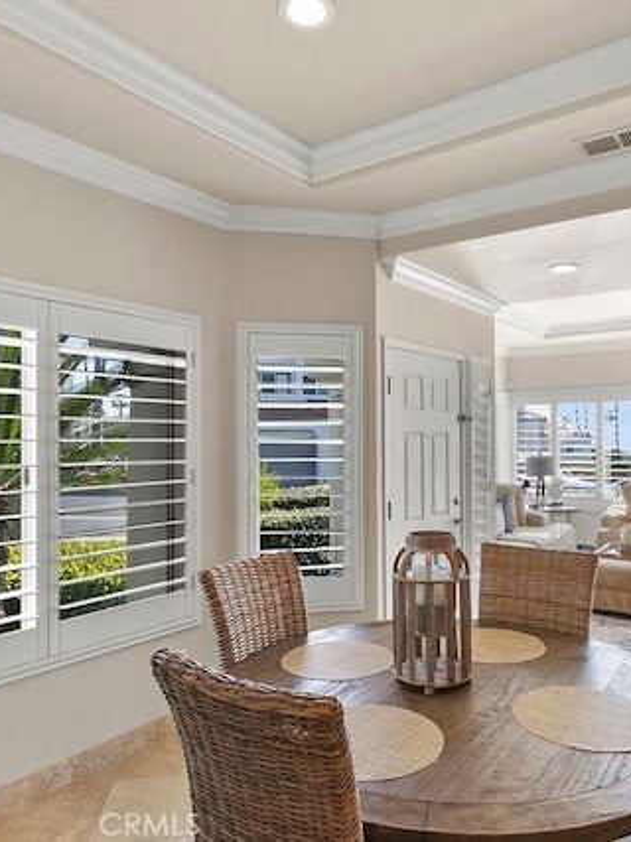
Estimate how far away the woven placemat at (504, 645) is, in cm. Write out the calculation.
Endpoints: (472, 645), (546, 648)
True span ≈ 23.1 cm
Apparent span = √((546 - 472)² + (648 - 645)²) = 74 px
Focal length ≈ 640 px
Distance from the camera = focal length · true span / apparent span = 640 · 23.1 / 74 = 199.8 cm
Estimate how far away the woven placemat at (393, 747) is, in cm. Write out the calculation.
Endpoints: (347, 738), (444, 738)
True span ≈ 21.0 cm
Apparent span = 444 - 347 = 97 px
Distance from the camera = focal length · true span / apparent span = 640 · 21.0 / 97 = 138.6 cm
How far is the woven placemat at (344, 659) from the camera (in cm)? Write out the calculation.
Endpoints: (281, 659), (393, 659)
True span ≈ 33.1 cm
Apparent span = 393 - 281 = 112 px
Distance from the camera = focal length · true span / apparent span = 640 · 33.1 / 112 = 189.1 cm
